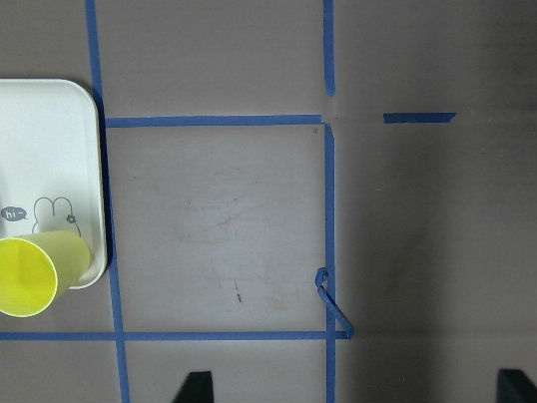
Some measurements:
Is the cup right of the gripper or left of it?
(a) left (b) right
a
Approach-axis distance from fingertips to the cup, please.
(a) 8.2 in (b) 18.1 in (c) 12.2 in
c
